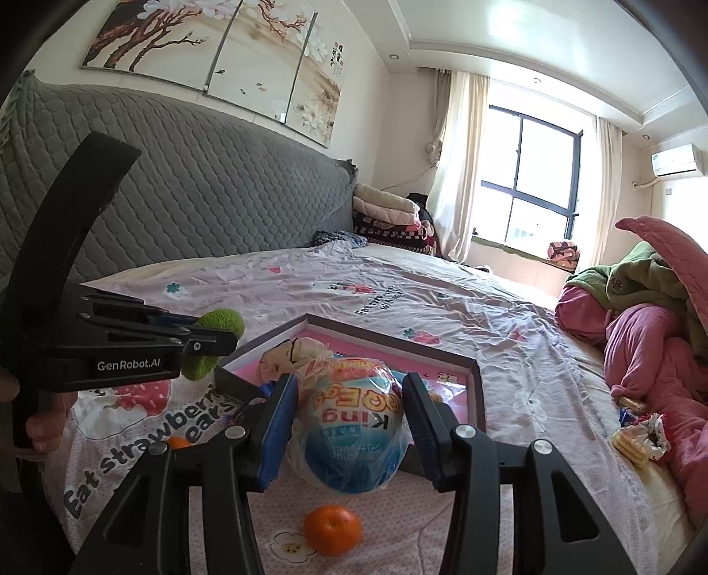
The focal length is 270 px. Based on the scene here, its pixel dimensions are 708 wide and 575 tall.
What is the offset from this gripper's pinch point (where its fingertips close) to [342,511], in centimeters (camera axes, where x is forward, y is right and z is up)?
(2.1, -0.7, -10.4)

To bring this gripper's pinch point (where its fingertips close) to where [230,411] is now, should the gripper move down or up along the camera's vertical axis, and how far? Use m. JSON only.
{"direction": "down", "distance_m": 0.071}

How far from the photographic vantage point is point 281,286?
641 mm

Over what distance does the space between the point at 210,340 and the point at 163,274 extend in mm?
587

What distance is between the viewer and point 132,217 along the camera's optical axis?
53.8 cm

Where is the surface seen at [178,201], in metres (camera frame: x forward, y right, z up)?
(0.678, -0.544, 0.338)

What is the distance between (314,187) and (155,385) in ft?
4.655

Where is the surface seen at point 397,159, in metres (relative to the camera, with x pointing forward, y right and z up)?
(2.614, 0.495, 1.631)

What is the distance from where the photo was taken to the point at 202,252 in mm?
819

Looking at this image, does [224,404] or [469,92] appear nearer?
[224,404]

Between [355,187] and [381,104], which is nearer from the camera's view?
[355,187]

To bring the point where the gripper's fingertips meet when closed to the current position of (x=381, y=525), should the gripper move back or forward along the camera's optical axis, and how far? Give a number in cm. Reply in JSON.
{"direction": "forward", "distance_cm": 3.0}

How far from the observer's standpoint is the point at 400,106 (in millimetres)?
2425

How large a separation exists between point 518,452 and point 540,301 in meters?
1.275

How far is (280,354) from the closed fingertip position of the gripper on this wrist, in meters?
0.204

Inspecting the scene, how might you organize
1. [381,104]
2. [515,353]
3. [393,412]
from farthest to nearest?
[381,104] > [515,353] > [393,412]

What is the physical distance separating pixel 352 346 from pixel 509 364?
0.310 m

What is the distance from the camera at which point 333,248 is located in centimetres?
111.4

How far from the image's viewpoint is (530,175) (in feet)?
8.741

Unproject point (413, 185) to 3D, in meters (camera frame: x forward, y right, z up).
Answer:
(2.620, 0.656, 1.321)

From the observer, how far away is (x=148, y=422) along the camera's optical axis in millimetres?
198

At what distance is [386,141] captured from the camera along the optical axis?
2.598 m

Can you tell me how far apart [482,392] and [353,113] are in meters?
2.482

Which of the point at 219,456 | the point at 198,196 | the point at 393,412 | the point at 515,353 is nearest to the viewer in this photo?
the point at 219,456

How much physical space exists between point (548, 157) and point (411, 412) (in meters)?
4.066

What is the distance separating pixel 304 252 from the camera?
1.052 meters
